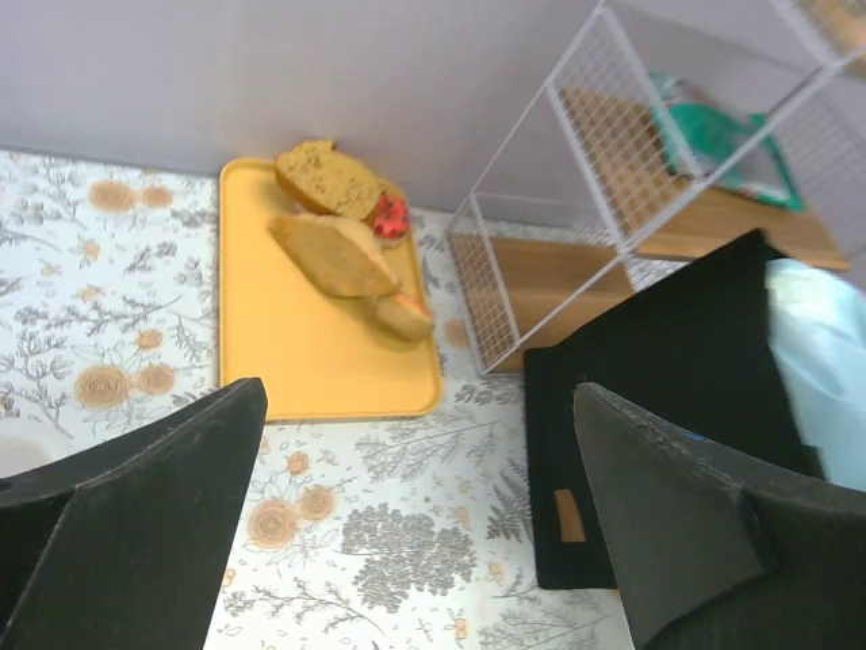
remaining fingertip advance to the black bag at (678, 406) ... 146 millimetres
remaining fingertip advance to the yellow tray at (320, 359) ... 232 millimetres
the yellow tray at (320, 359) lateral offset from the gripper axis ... left: 102 millimetres
